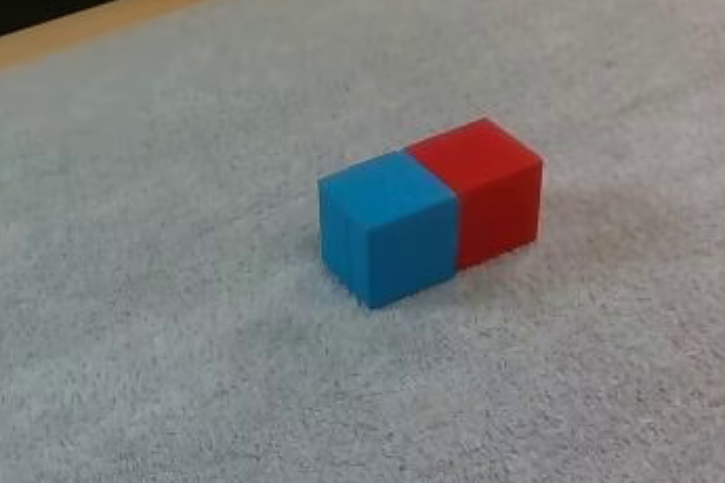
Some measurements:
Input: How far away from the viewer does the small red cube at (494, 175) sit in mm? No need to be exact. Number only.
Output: 468
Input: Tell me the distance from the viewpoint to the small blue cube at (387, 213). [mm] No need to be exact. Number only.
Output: 457
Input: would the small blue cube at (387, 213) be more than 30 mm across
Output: yes
